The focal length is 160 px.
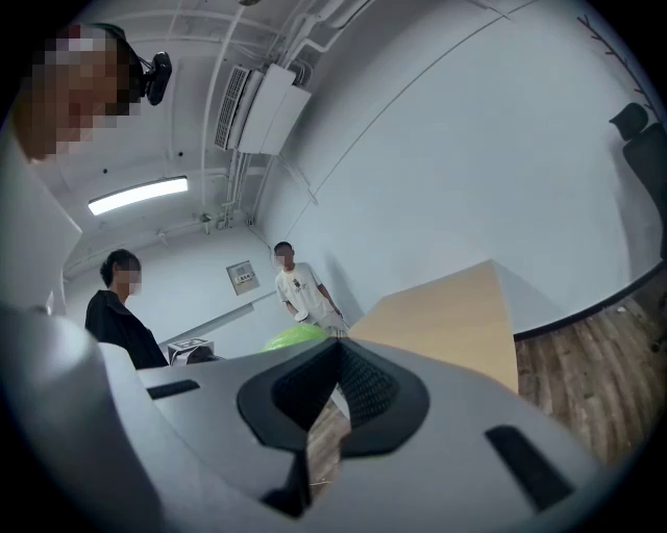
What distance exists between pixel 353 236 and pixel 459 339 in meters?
1.263

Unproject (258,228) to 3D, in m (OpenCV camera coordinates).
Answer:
(-1.650, -0.789, 3.162)

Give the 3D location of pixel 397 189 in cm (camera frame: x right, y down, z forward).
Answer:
(47.7, -57.8, 110.0)

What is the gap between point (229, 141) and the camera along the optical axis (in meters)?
1.209

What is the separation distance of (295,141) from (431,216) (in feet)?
5.962

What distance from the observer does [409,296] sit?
1124 mm

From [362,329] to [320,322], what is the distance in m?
0.740

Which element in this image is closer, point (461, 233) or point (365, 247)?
point (461, 233)

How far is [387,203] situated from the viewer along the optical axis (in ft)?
3.920

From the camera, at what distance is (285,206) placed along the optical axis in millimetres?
2217

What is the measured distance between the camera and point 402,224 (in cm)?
116.6

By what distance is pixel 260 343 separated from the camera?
8.122 ft

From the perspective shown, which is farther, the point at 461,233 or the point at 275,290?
the point at 275,290

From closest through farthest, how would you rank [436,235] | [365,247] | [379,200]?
[436,235] → [379,200] → [365,247]

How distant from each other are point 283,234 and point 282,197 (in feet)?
1.992

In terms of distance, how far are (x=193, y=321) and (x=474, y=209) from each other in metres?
3.618

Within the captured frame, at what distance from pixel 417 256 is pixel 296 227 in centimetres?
164.6

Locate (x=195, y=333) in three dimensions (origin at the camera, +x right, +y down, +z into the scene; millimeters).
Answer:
(-2268, 1116, 1934)

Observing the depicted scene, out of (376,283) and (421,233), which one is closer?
(421,233)

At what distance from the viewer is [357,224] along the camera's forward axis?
4.791ft

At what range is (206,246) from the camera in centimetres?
246.6

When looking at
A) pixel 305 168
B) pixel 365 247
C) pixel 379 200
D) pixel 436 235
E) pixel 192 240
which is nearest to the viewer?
pixel 436 235

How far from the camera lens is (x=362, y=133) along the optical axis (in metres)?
1.106
